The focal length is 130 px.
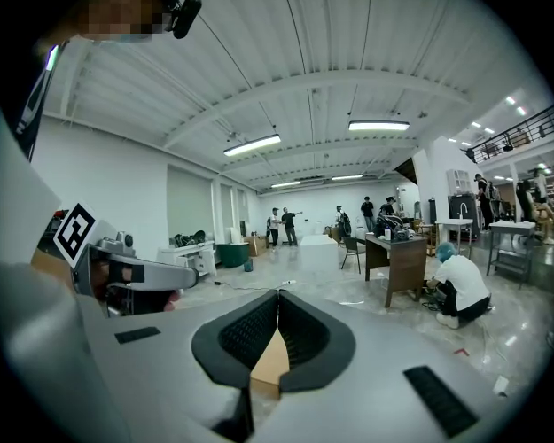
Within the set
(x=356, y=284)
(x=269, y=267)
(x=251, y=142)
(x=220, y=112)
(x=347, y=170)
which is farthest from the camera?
(x=347, y=170)

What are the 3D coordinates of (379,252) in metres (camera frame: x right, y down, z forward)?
(1.530, 0.452, 1.666)

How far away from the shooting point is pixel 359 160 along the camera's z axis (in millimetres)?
3842

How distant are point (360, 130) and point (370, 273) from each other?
9.640ft

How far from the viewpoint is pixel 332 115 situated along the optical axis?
6.350ft

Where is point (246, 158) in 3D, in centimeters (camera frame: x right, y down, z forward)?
(-82.2, -172.6, 340.1)

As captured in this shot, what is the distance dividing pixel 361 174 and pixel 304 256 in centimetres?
385.2

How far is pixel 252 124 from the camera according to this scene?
2108mm

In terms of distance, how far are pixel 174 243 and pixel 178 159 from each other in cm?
183.1

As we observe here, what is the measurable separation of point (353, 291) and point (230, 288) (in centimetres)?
194.0

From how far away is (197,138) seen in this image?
217.5 centimetres

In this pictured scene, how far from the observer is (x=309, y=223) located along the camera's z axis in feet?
15.939

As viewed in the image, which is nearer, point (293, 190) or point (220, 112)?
point (220, 112)

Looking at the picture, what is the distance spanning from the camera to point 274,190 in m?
5.134

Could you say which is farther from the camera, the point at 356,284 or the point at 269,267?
the point at 269,267

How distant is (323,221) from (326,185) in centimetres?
135.4

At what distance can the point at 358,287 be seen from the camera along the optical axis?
164.5 cm

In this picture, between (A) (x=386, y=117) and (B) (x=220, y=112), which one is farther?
(A) (x=386, y=117)

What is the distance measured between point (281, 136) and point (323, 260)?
2.701m

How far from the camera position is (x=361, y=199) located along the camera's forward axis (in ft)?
14.722

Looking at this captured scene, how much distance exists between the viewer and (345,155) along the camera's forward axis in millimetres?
3512

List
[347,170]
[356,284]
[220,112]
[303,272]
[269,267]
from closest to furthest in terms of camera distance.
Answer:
[220,112] → [356,284] → [303,272] → [269,267] → [347,170]

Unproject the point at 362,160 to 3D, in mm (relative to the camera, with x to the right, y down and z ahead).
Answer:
(2861, -2064, 3829)
